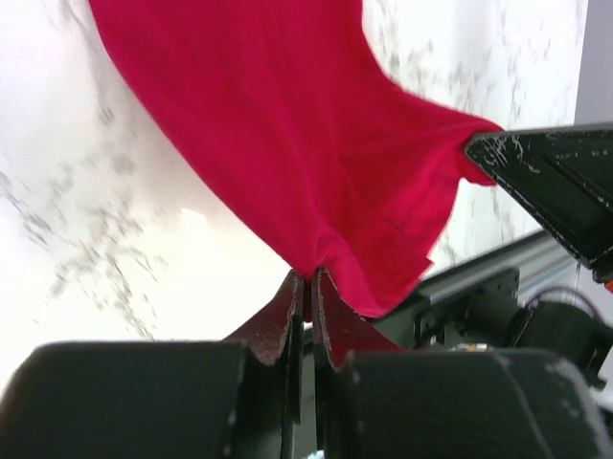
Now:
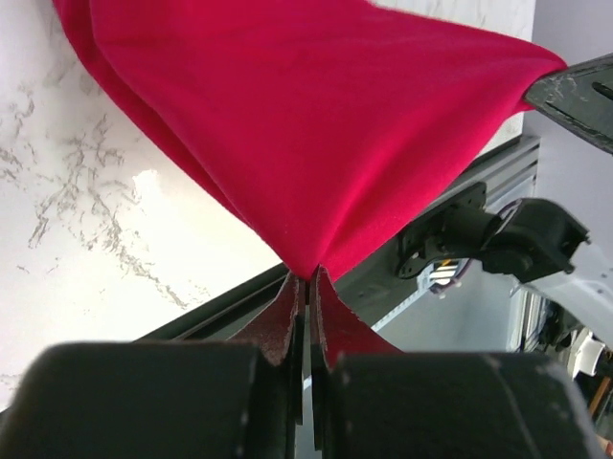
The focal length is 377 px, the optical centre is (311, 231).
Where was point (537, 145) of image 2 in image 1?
hidden
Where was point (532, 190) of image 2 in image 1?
[575, 280]
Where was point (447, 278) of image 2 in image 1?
hidden
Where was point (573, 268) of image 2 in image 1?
[603, 383]
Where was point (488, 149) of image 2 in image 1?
[519, 234]
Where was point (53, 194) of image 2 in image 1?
[75, 258]
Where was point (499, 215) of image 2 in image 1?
[526, 307]
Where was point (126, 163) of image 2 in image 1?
[145, 234]
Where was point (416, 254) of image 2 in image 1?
[433, 339]
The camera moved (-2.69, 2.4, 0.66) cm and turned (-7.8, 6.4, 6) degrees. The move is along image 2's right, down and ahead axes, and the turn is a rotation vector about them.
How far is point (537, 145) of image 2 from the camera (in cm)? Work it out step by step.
Same point in image 1: hidden, so can't triangulate
Estimated depth ≈ 66.7 cm
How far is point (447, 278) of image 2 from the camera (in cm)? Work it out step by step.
Same point in image 1: hidden, so can't triangulate
Estimated depth ≈ 54.7 cm
